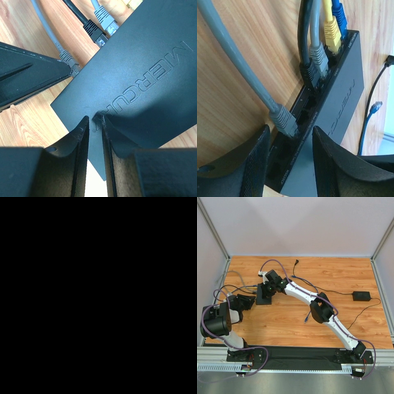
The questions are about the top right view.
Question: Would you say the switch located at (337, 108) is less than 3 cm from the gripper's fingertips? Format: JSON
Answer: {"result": false}

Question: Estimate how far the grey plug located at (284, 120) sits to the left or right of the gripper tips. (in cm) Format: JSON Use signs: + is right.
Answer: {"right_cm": -0.4}

